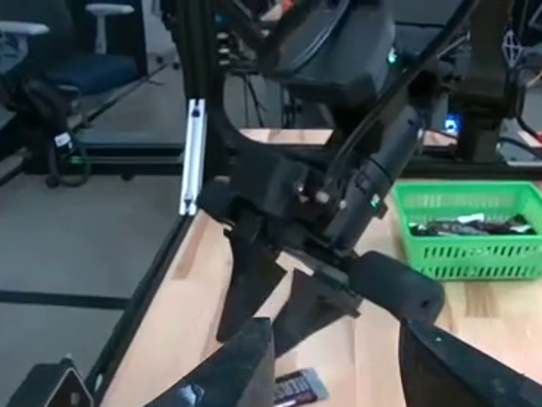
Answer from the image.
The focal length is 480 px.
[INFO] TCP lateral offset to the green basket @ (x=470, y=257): 14.3 cm right
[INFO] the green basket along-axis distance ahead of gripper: 31.5 cm
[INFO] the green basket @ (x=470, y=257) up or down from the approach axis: down
